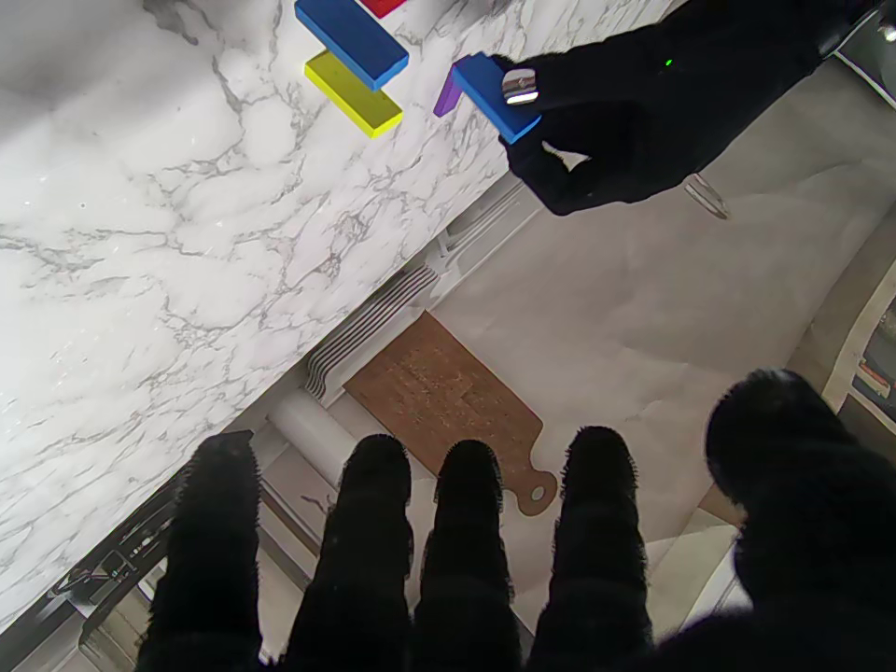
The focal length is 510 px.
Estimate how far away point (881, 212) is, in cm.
95.0
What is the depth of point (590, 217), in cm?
81.7
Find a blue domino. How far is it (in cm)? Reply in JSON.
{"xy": [478, 73], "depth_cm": 22.8}
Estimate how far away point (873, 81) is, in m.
1.02
